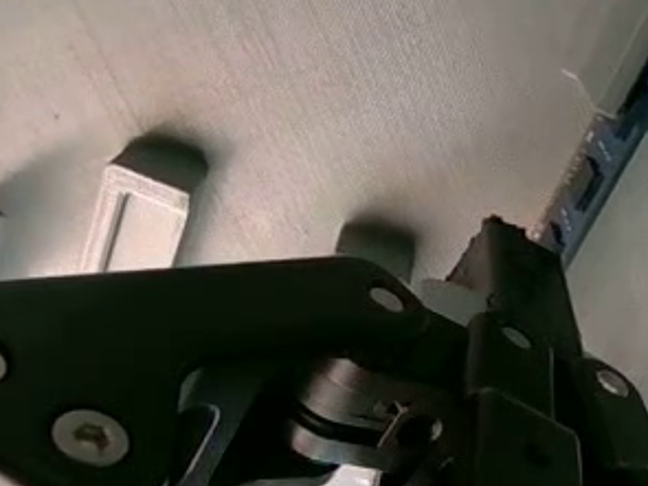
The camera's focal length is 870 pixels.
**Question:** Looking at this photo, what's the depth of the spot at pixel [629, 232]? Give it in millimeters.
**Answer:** Approximately 182 millimeters.

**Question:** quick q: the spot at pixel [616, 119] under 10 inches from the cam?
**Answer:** Yes

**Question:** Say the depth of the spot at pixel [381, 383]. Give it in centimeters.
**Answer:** Close to 11.1 centimeters.

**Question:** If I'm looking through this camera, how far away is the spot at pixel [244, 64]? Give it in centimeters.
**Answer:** Somewhere near 17.9 centimeters.

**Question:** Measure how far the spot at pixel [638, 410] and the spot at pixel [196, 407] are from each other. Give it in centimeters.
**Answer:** I get 6.3 centimeters.

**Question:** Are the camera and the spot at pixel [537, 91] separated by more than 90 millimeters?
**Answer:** Yes

